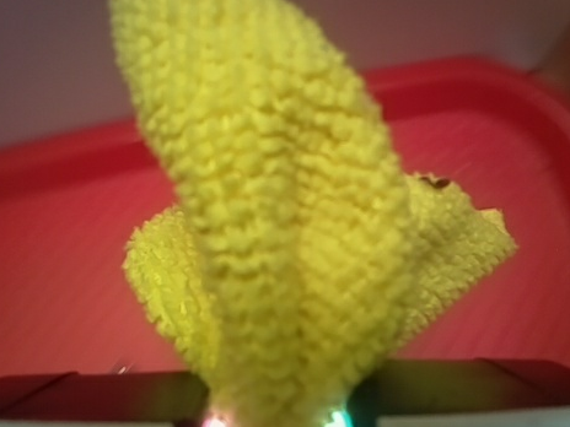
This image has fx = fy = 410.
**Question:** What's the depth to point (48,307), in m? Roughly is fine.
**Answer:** 0.17

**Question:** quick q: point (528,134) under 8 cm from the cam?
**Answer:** no

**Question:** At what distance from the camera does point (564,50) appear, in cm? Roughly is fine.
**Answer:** 19

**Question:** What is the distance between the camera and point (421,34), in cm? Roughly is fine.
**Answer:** 18

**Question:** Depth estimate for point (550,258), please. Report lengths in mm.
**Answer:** 179

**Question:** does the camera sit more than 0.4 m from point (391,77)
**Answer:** no

